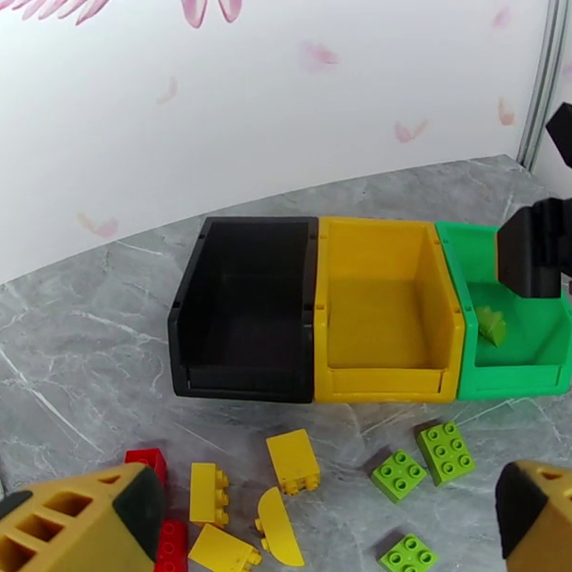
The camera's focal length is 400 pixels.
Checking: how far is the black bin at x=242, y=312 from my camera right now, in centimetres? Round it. 41 cm or so.
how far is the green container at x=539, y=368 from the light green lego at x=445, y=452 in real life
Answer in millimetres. Looks like 118 mm.
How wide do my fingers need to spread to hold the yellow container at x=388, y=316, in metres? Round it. Close to 0.12 m.
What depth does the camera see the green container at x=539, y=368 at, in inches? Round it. Looks like 13 in.
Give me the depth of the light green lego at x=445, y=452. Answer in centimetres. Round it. The light green lego at x=445, y=452 sits about 29 cm away.
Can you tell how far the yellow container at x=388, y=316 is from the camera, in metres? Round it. I'd estimate 0.41 m.
